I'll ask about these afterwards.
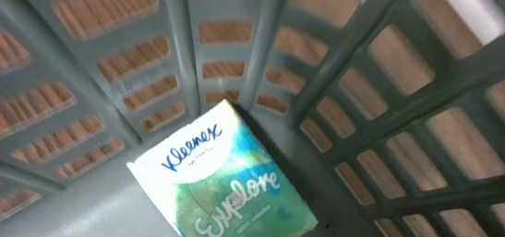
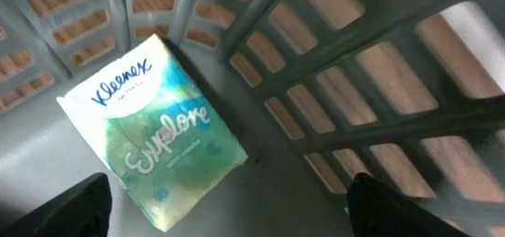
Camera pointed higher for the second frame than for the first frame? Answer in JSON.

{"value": "no"}

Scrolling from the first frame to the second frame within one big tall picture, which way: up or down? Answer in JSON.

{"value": "down"}

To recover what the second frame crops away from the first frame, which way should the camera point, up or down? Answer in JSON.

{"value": "up"}

